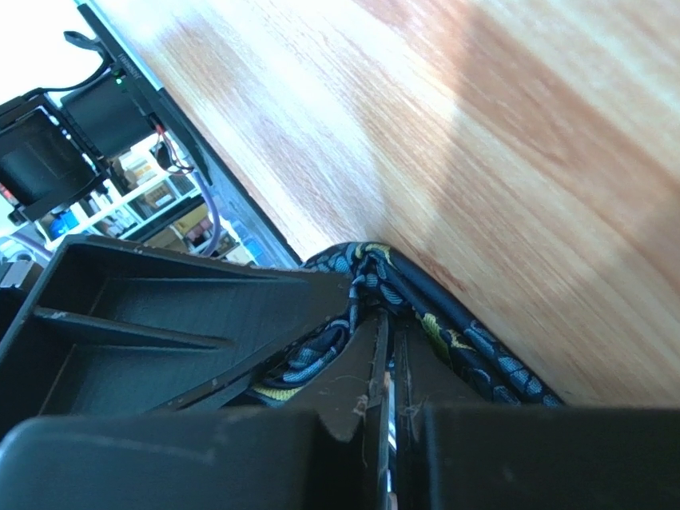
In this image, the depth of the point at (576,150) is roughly 5 centimetres.
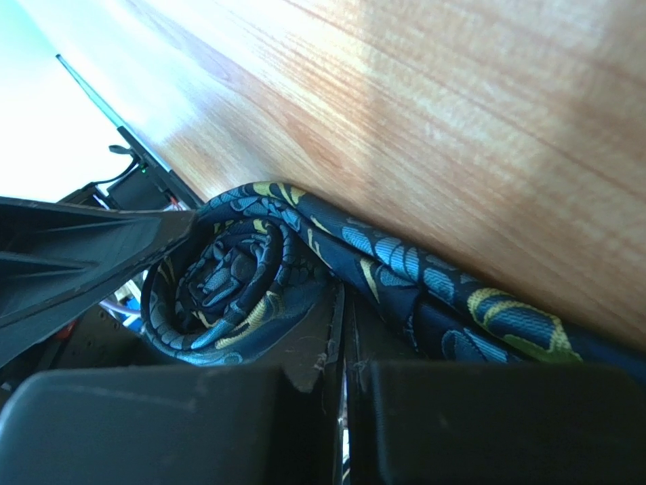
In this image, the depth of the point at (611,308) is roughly 5 centimetres.
